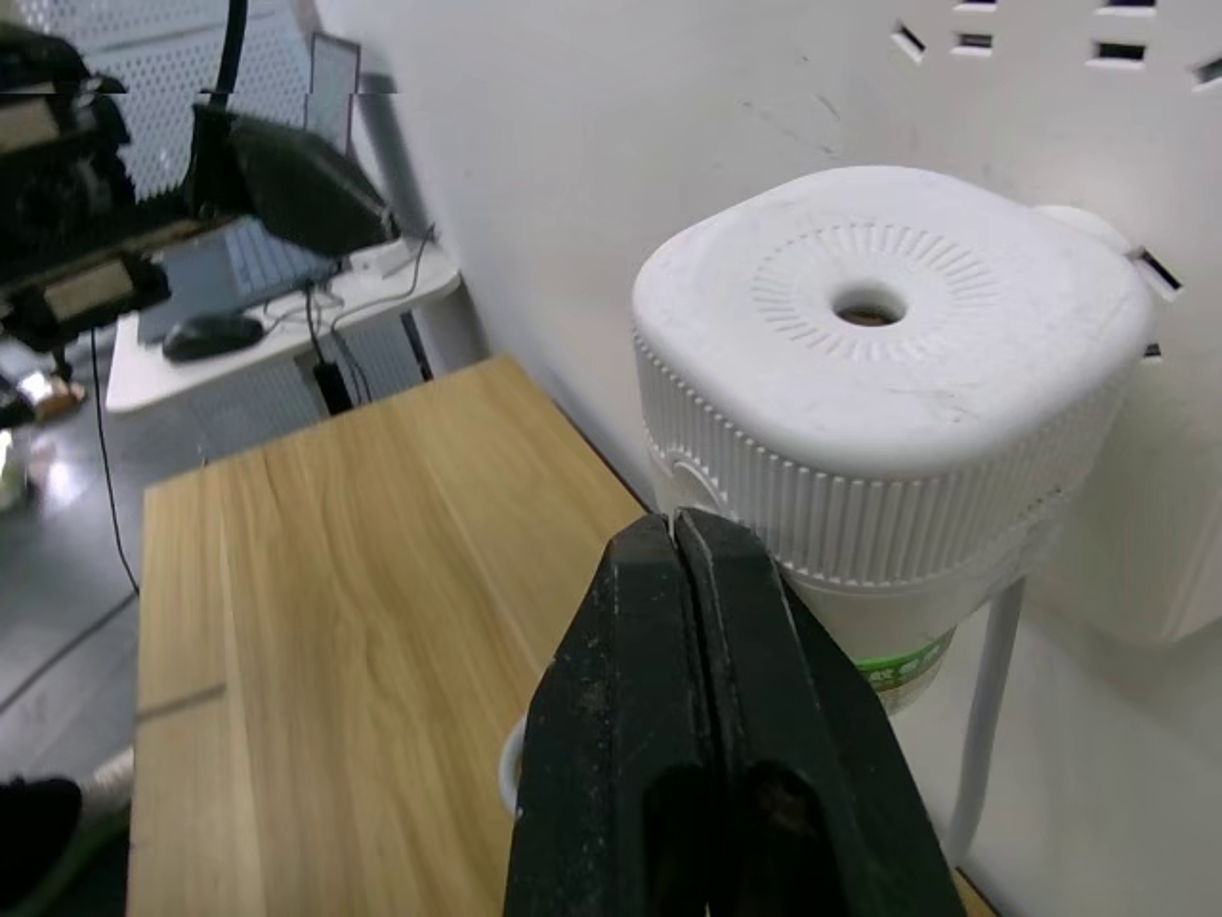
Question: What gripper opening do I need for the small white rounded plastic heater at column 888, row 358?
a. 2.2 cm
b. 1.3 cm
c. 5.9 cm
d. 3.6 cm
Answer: c.

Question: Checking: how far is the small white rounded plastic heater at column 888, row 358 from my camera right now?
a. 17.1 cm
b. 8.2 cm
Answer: b.

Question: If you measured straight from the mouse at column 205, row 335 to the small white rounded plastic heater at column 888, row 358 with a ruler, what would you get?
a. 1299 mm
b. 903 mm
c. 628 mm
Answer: b.

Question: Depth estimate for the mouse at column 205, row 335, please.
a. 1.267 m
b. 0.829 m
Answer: b.

